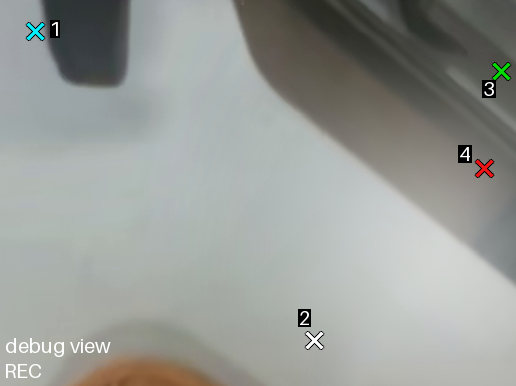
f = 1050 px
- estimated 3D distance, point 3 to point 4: 19.7 inches
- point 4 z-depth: 52.6 inches
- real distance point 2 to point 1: 7.1 inches
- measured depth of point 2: 18.5 inches
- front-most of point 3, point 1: point 1
